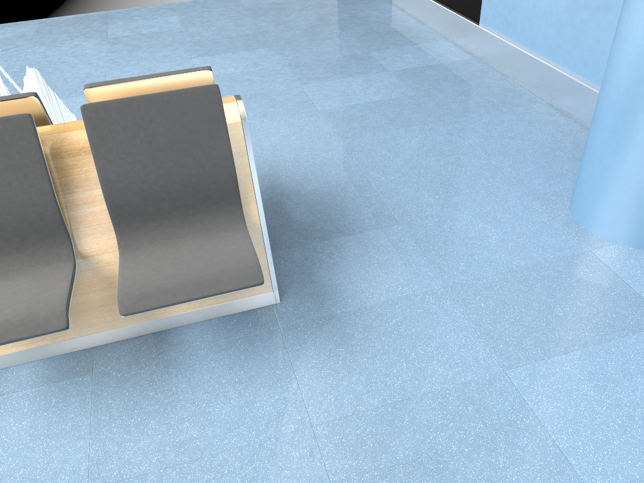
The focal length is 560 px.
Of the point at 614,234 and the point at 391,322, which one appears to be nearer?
the point at 391,322

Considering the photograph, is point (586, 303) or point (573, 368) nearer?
point (573, 368)

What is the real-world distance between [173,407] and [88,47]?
448 cm

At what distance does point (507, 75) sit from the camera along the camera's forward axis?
426cm

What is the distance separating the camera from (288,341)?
2.22m

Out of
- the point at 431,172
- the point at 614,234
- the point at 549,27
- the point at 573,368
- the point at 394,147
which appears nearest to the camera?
the point at 573,368

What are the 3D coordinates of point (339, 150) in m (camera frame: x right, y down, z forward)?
(0.11, -0.56, 3.46)

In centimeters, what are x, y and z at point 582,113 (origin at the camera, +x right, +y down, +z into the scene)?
(166, -81, 355)

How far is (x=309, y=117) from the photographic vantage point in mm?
3863

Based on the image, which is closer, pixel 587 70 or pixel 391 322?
pixel 391 322

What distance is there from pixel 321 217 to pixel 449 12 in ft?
9.70

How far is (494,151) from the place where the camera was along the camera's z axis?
336cm

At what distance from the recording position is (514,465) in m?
1.76

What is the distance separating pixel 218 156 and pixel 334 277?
2.55 feet

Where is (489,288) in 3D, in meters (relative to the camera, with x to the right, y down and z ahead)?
(0.72, 0.20, 2.41)

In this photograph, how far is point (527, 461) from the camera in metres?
1.77

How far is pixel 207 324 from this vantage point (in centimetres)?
232

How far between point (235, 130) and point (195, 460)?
3.93ft

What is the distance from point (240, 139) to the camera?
2177mm

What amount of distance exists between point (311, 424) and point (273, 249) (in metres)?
1.00

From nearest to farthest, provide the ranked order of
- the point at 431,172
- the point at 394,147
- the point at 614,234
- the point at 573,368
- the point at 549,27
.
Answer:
the point at 573,368 < the point at 614,234 < the point at 431,172 < the point at 394,147 < the point at 549,27

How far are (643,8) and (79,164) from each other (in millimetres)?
2201

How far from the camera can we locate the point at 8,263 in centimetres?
205
